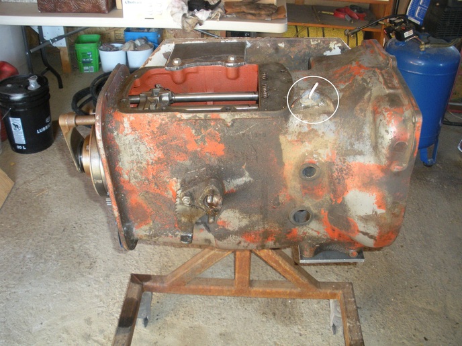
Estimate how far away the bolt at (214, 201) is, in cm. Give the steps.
Edge pixels: (203, 201), (222, 201)
Physical size ≈ 4.4 cm
Apparent size = 222 - 203 = 19 px
Focal length ≈ 480 px
Depth = focal length * physical size / apparent size = 480 * 4.4 / 19 = 111.2 cm
